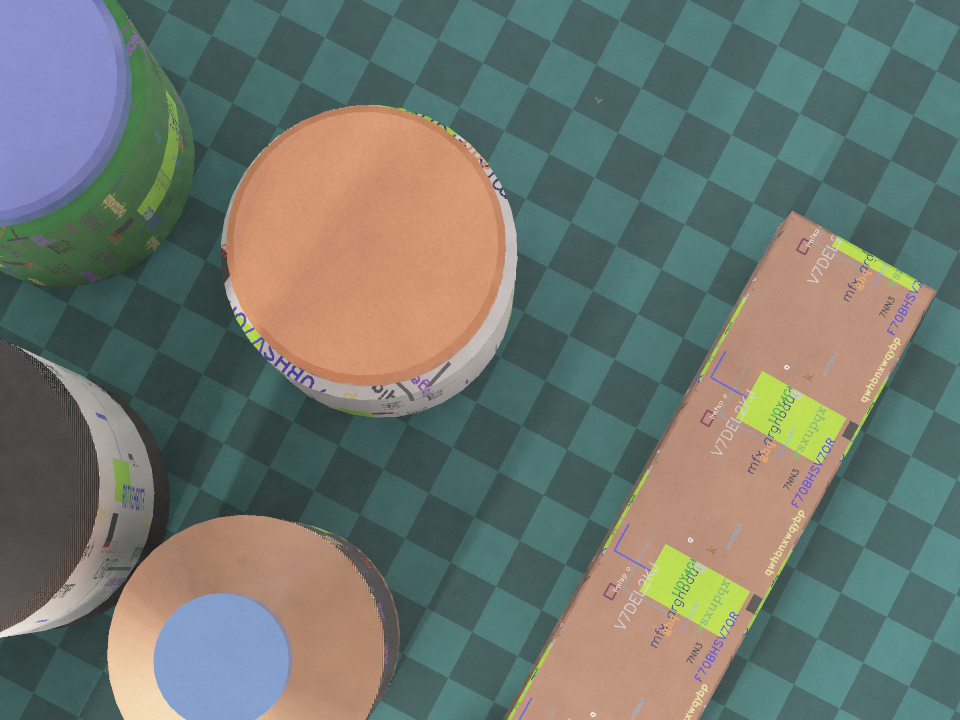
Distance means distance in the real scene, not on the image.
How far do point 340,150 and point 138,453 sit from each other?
0.356ft

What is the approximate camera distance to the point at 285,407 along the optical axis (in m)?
0.83

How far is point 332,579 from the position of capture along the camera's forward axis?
67.3 cm

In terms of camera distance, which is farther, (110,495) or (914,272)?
(914,272)

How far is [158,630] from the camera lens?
2.144 feet

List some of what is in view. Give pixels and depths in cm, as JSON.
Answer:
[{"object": "bottle", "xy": [253, 626], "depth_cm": 62.2}]

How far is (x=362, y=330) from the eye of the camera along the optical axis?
713mm

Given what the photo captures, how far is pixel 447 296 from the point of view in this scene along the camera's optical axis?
71.3cm

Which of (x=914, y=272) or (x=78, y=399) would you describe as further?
(x=914, y=272)

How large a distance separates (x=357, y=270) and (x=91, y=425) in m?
0.08

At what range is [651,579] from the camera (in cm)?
78.5

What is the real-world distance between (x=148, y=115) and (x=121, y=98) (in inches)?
0.96

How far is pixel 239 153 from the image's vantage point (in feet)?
2.73

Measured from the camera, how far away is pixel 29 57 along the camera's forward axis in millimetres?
692

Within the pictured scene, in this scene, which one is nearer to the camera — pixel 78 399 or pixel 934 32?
pixel 78 399

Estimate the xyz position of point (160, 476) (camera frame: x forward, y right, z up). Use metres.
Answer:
(0.806, -0.092, -0.033)

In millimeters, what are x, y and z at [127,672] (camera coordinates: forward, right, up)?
(670, -84, -75)

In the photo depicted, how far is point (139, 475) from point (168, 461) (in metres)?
0.07
